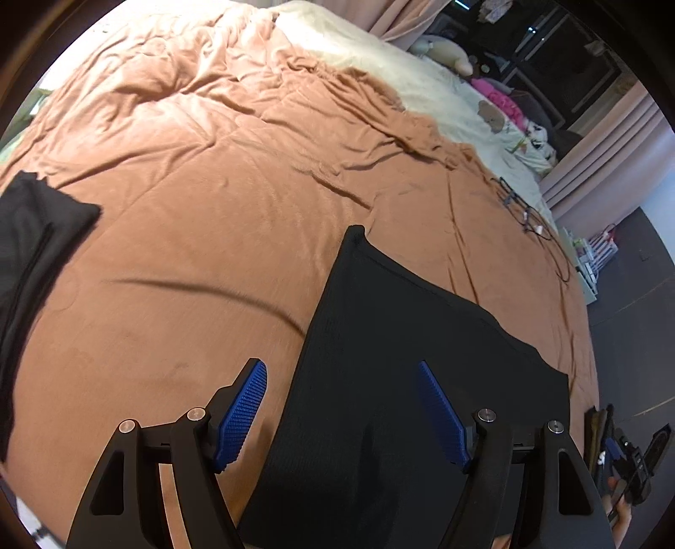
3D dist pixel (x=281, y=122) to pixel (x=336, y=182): 16.6 centimeters
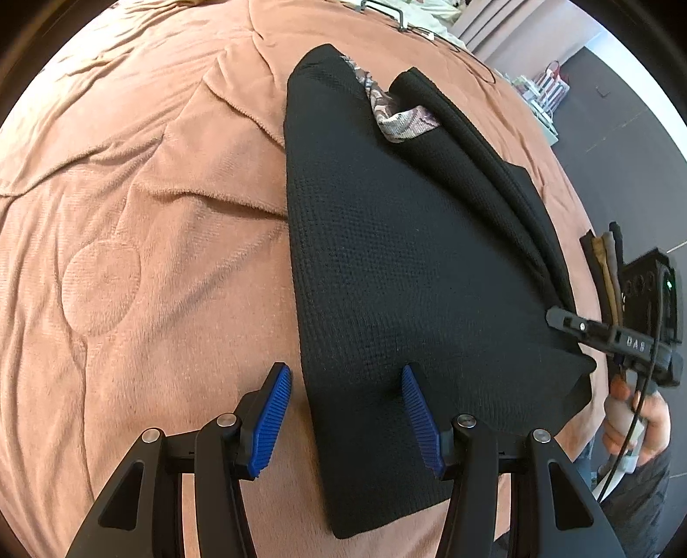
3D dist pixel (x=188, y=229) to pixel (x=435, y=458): 13.4 centimeters
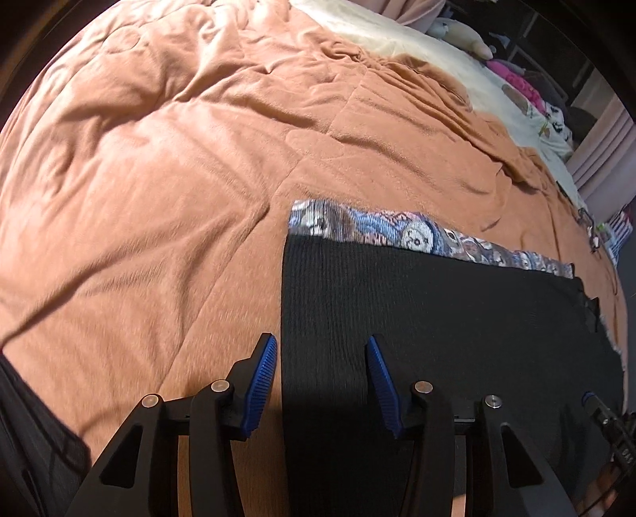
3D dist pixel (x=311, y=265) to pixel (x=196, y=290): 6.4 centimeters
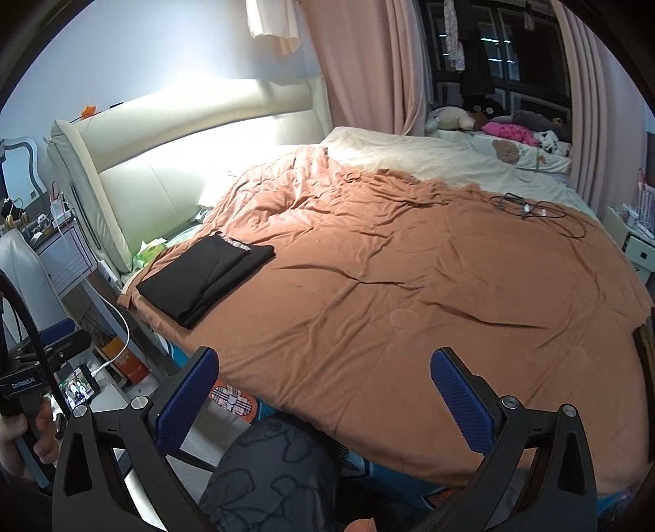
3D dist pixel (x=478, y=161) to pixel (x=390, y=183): 50.7 centimeters
